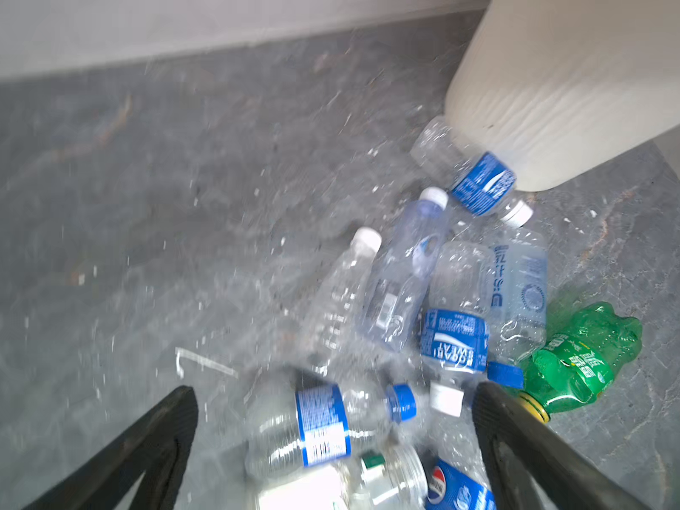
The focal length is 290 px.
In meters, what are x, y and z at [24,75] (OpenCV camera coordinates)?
(-0.410, -0.218, 0.352)

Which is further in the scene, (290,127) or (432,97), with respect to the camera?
(432,97)

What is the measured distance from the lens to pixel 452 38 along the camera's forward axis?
1.539 feet

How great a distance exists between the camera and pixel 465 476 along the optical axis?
0.263 m

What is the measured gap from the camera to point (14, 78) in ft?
1.148

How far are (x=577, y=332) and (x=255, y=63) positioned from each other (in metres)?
0.517

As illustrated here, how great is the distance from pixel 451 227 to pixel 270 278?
0.792 feet

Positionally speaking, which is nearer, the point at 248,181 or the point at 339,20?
the point at 248,181

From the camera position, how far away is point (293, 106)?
1.289 feet

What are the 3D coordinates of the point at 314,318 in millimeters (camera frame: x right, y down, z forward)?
(-26, 59, 289)

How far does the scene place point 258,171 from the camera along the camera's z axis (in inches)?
14.23

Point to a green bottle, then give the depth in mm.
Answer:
(577, 358), 297 mm

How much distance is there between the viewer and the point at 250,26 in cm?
41.6

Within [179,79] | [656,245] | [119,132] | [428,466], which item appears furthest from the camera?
[656,245]

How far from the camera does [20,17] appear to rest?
32.0cm

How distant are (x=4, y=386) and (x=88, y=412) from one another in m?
0.081

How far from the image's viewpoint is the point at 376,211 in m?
0.370

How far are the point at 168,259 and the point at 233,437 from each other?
0.619ft
